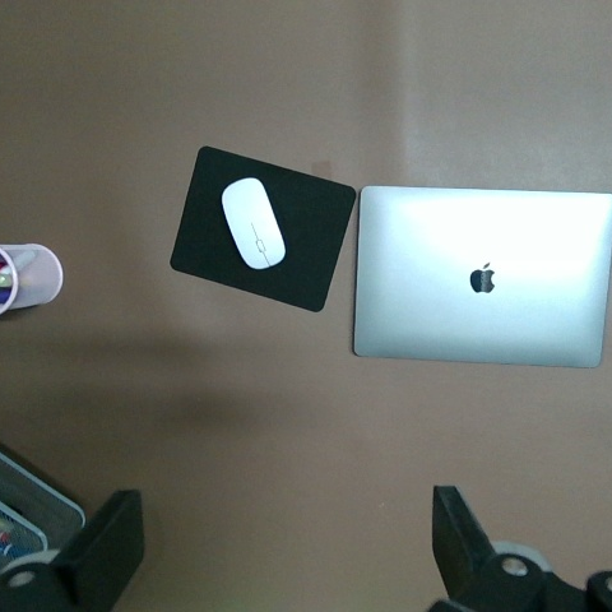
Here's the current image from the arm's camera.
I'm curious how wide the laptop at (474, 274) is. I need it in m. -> About 0.208 m.
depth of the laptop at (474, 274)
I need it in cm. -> About 60.2 cm.
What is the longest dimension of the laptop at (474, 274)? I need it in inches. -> About 11.9 in.
